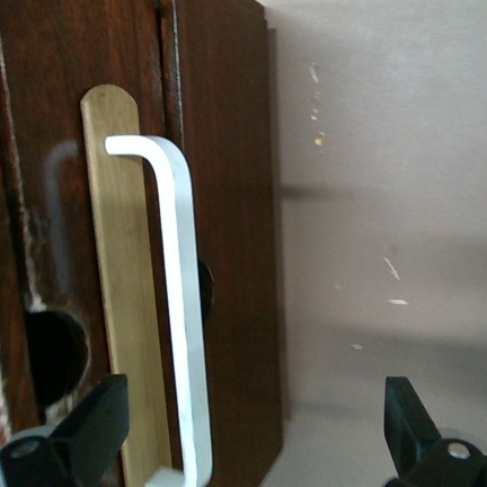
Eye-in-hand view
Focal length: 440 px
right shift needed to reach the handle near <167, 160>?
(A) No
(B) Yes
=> (A)
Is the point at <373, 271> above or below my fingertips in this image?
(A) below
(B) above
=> (B)
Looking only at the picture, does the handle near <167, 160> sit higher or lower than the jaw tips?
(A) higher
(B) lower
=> (A)
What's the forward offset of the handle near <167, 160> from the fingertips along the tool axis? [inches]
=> 0.3 inches
